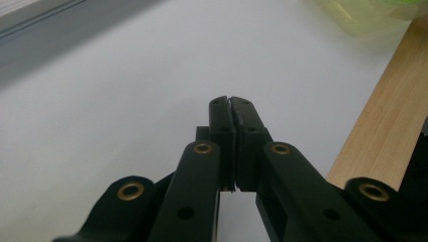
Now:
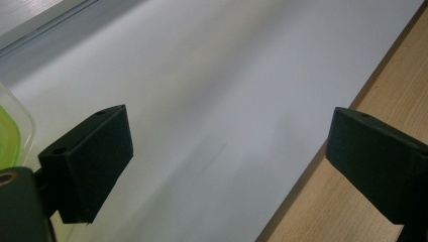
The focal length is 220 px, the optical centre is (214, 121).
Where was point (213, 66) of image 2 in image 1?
[194, 123]
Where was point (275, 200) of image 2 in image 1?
out of view
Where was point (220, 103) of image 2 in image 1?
hidden
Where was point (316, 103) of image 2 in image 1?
hidden
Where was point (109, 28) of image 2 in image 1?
[70, 58]
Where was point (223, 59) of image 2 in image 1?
[205, 116]
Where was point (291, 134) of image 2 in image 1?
hidden
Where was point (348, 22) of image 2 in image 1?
[324, 84]
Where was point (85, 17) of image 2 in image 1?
[37, 37]
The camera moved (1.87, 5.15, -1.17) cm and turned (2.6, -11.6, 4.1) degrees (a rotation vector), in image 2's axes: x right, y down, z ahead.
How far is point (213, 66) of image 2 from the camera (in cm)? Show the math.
In image 1: (194, 123)
Lens distortion: small
With the camera's turn undone = (194, 123) rotated by (-2.6, 11.6, -4.1) degrees = (239, 133)
Parallax in y = 133 - 66 = 67 px
Pixels from centre = 133 - 121 = 12 px
Depth = (focal length * move down - pixels from centre * move ahead) / parallax = (220 * 5.15 - 12 * (-1.17)) / 67 = (1133 - (-14.04)) / 67 = 1147.04 / 67 = 17.1 cm
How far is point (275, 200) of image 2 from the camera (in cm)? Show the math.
In image 1: out of view, so can't triangulate
Depth by eye: about 11.9 cm
